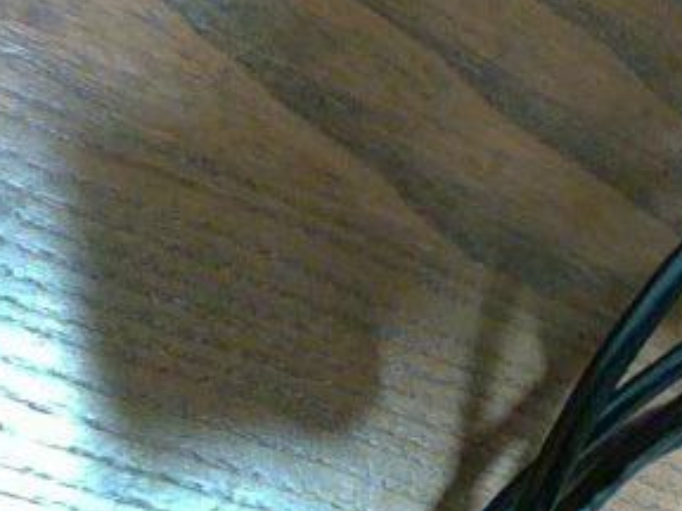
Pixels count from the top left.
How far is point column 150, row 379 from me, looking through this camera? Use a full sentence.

Along the camera's viewing axis, point column 150, row 379 is 4.3 in out.

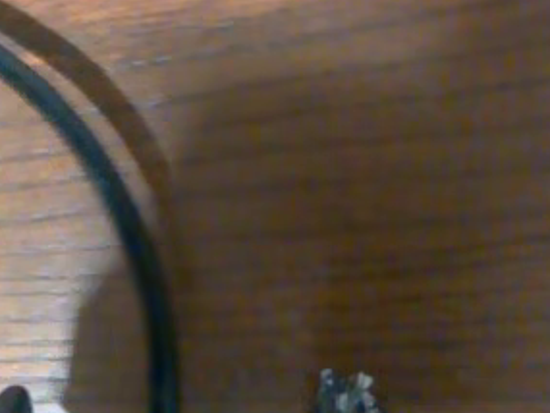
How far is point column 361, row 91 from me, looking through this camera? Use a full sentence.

Along the camera's viewing axis, point column 361, row 91 is 3.8 in out.

